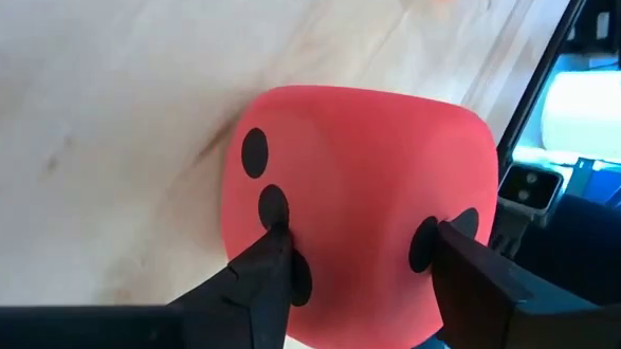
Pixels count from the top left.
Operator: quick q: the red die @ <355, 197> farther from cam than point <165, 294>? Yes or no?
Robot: no
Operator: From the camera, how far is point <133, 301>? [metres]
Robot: 0.138 metres
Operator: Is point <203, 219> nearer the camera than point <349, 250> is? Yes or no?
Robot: no
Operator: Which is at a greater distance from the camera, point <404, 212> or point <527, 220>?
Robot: point <527, 220>
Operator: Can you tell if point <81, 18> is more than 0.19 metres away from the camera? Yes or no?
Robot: no
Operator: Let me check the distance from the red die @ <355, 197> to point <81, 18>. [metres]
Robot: 0.101 metres
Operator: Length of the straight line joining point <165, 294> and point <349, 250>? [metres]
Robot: 0.097 metres
